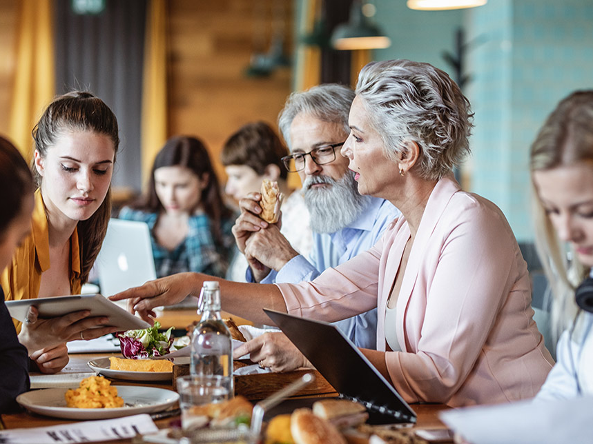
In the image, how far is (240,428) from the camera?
100cm

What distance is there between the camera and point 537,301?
2.57 m

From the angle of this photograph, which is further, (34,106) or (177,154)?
(34,106)

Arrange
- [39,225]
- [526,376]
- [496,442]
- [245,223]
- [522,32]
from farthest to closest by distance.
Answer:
[522,32] → [245,223] → [39,225] → [526,376] → [496,442]

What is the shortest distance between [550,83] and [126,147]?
15.0 ft

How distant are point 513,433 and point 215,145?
7.45m

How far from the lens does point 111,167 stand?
2117 millimetres

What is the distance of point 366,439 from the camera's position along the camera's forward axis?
1132mm

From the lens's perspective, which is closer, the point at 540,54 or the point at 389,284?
the point at 389,284

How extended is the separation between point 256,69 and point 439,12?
198cm

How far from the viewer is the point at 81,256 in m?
2.24

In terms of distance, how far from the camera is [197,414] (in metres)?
1.11

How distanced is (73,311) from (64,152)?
0.56 meters

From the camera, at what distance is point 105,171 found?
209cm

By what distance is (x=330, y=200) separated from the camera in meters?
2.48

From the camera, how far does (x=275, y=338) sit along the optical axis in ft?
5.12

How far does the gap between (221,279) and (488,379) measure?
837 mm

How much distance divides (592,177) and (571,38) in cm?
488

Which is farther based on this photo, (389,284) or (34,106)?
(34,106)

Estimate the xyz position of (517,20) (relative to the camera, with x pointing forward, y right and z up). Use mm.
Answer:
(5400, 1694, 1549)

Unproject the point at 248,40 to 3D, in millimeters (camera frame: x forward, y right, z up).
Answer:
(8272, -561, 2140)

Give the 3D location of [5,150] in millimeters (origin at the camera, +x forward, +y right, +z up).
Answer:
(1166, -484, 119)

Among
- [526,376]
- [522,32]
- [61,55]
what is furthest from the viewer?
[61,55]
